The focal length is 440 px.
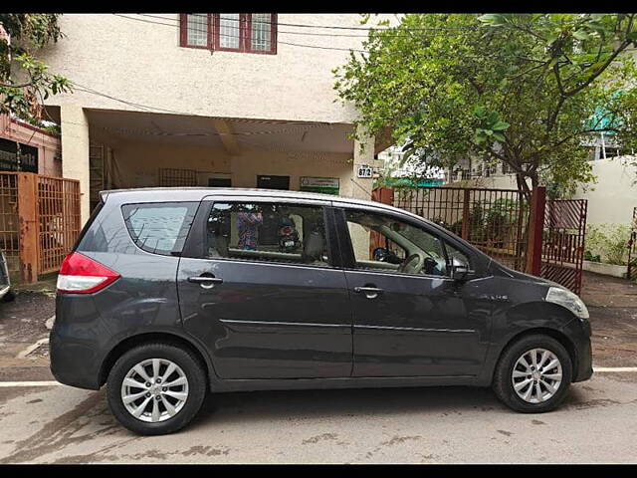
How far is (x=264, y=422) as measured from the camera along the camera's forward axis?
3.47 m

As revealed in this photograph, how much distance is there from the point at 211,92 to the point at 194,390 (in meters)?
7.07

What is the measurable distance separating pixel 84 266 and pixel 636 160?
12.8m

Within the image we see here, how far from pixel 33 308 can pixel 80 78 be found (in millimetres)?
4528

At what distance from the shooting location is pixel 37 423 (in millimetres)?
3424

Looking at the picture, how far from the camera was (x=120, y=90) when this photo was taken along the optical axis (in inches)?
340

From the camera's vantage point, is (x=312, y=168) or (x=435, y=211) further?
(x=312, y=168)

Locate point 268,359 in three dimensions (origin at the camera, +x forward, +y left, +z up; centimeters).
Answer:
(334, 38, -92)

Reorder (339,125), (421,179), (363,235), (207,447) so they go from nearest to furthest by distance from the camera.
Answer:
(207,447), (363,235), (421,179), (339,125)

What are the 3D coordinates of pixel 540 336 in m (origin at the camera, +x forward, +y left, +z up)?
(3.71, -1.88, -0.82)

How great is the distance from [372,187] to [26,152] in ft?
31.6

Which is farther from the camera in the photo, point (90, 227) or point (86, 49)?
point (86, 49)

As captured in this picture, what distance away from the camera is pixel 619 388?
4332mm

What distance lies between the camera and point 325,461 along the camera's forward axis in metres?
2.94

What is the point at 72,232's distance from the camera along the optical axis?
28.9ft

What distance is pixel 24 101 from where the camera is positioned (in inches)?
248

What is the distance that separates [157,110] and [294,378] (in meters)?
7.22

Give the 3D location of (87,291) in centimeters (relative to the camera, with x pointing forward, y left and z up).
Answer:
(317, 167, -38)

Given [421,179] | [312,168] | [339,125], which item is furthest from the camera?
[312,168]

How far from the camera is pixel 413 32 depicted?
23.6ft

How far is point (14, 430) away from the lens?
3305 mm

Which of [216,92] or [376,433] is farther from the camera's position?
[216,92]

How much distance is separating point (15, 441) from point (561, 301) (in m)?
4.39
